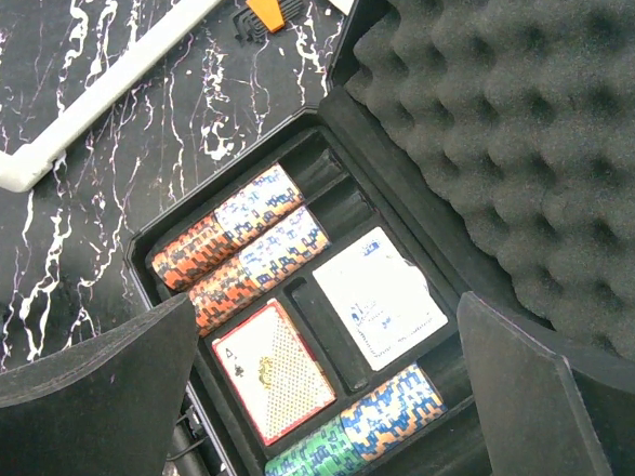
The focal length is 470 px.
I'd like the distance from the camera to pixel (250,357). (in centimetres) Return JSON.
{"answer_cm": 37.2}
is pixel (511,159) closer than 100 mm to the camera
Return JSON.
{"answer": false}
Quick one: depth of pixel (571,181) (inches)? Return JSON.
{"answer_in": 9.9}
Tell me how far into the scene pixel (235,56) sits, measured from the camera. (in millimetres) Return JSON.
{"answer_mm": 479}
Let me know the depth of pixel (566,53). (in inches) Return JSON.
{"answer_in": 9.1}
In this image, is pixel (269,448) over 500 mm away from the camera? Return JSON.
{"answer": false}
